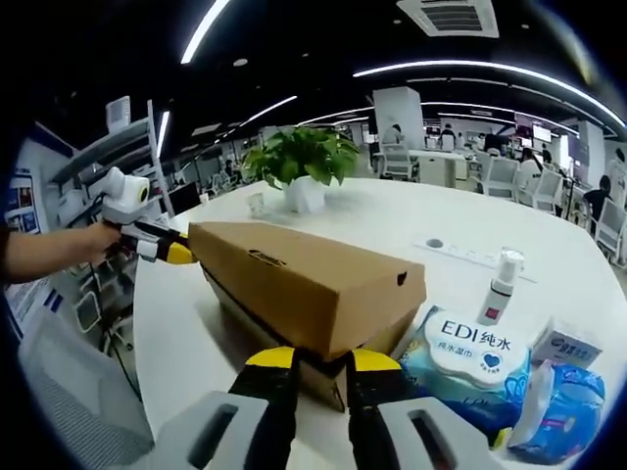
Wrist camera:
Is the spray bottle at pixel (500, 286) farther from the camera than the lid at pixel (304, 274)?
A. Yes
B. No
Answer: A
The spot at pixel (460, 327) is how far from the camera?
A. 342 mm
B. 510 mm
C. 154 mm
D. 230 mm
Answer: C
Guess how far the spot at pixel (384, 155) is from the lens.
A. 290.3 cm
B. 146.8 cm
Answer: A
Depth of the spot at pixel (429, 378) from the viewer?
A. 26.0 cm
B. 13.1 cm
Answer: B
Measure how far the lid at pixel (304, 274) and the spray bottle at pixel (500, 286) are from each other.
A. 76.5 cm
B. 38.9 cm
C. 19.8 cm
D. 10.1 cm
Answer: C
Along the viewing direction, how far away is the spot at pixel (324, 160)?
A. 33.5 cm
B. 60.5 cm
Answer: B
